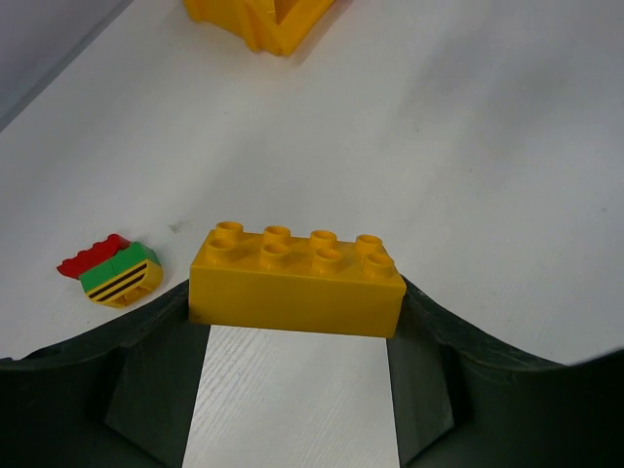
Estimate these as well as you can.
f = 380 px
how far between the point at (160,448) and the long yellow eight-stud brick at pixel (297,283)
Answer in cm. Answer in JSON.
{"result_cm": 5.6}
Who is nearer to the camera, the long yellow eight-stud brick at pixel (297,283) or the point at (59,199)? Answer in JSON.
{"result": "long yellow eight-stud brick at pixel (297,283)"}
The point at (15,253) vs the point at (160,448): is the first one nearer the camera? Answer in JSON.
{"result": false}
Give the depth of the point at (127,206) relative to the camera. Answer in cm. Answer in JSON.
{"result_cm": 40.2}
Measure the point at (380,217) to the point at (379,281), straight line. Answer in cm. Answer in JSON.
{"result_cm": 27.3}
